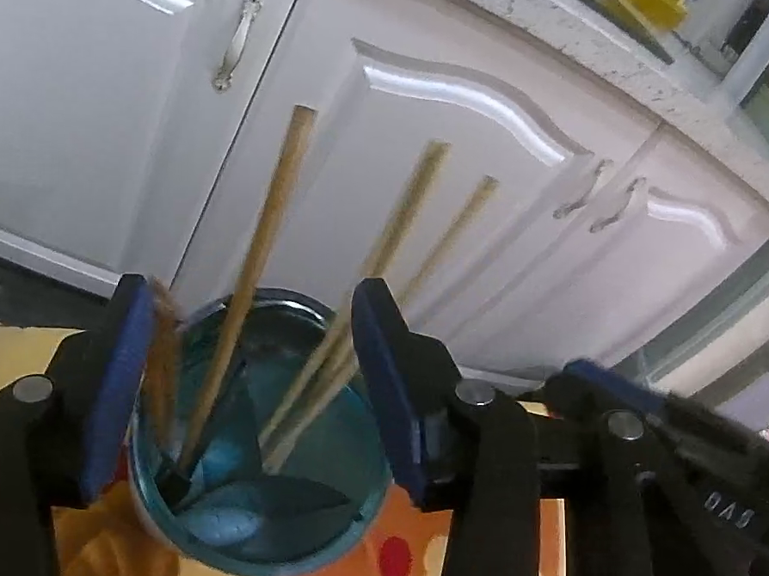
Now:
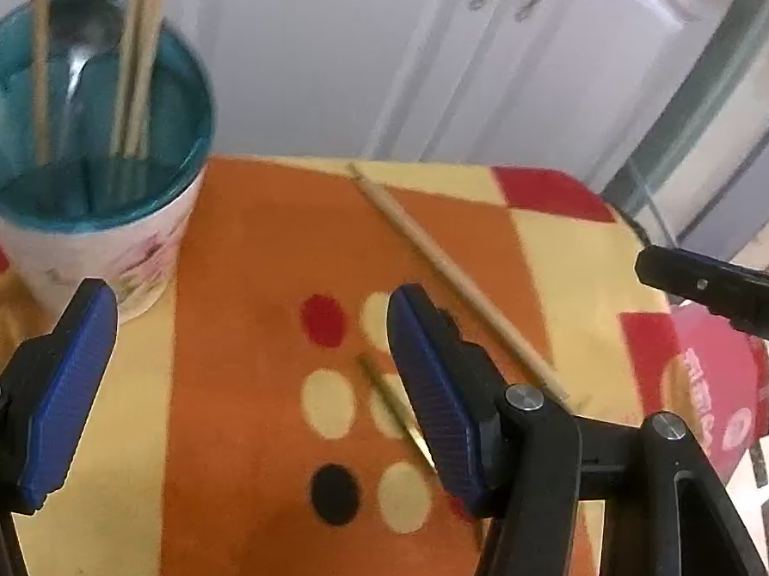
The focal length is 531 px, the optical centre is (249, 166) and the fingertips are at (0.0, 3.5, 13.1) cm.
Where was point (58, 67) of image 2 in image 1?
[237, 365]
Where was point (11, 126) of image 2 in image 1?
[175, 420]
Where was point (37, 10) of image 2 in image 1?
[236, 307]
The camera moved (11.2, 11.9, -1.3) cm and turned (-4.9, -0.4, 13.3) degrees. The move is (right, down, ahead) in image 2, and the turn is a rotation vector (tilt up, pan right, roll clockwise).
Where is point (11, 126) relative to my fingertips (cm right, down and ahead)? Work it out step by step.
In image 1: (175, 420)
Lens distortion: too large to triangulate
Depth by eye ≈ 24.6 cm
Right of the camera ≈ -11.9 cm
Down from the camera ≈ -2.0 cm
Offset = (right, down, depth) - fingertips = (-11.9, -2.0, 24.6) - (0.0, 3.5, 13.1) = (-11.9, -5.5, 11.5) cm
If I closed now, would that point be between the fingertips? no
